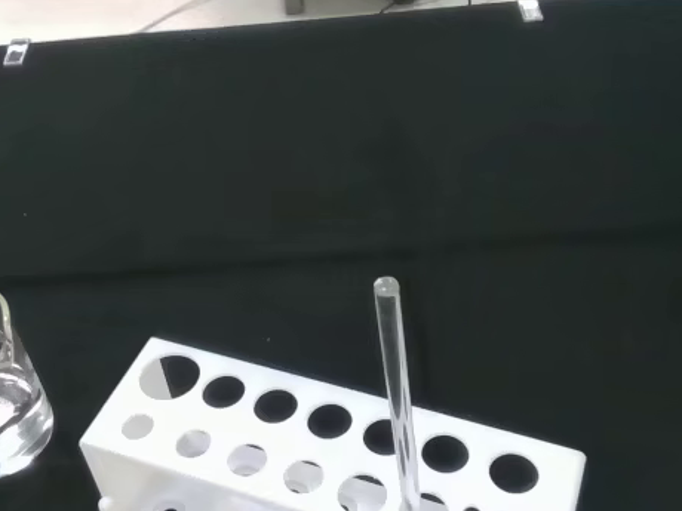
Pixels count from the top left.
Operator: From the camera, how far is the white test tube rack at 332,474? Answer in a sentence.
Robot: From where the picture was taken, the white test tube rack at 332,474 is about 41.3 cm away.
Operator: Tell me the distance from the camera to point 64,477. Answer in a sentence.
Robot: Point 64,477 sits 52.4 cm from the camera.
Operator: What margin of depth does point 190,6 have over point 180,200? Answer in a sentence.
Robot: Measured from the camera, point 190,6 sits behind point 180,200 by 176.8 cm.
Operator: camera to point 162,316 distance pls
Answer in a sentence.
Robot: Point 162,316 is at a depth of 61.2 cm.
Operator: Work out how far point 85,366 is from the camera's viewpoint. Answer in a sentence.
Robot: Along the camera's viewing axis, point 85,366 is 58.3 cm out.
Operator: Checking: how far is point 377,301 from point 85,366? Answer in a sentence.
Robot: Point 85,366 lies at a distance from point 377,301 of about 35.8 cm.
Operator: Need to know the nearer one: point 337,294 or point 377,301. Answer in a sentence.
Robot: Point 337,294 and point 377,301 differ in depth, and the closer of them is point 377,301.
